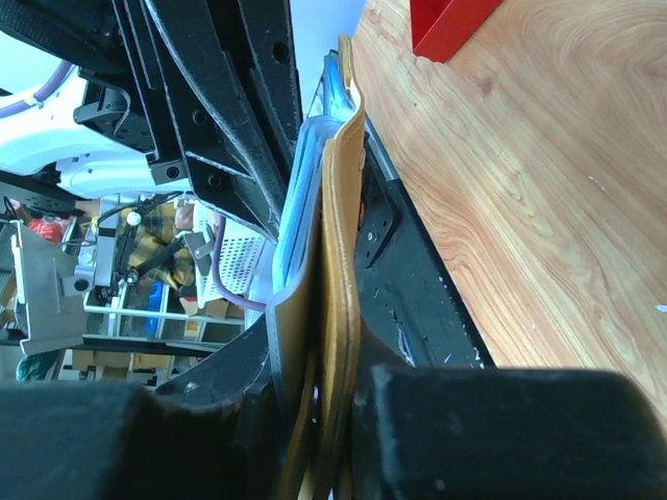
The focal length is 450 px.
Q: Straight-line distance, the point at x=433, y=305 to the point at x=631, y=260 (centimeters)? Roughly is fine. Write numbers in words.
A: sixteen centimetres
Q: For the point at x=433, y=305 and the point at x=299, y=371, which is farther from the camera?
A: the point at x=433, y=305
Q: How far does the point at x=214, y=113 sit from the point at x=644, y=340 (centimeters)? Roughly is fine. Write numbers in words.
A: twenty centimetres
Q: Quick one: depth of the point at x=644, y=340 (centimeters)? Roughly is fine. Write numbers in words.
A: nineteen centimetres
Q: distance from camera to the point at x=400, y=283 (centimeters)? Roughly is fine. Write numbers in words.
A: forty centimetres
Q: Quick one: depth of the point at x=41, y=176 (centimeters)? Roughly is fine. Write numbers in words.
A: forty-five centimetres
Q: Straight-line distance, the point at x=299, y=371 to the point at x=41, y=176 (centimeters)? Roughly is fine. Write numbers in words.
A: forty-eight centimetres
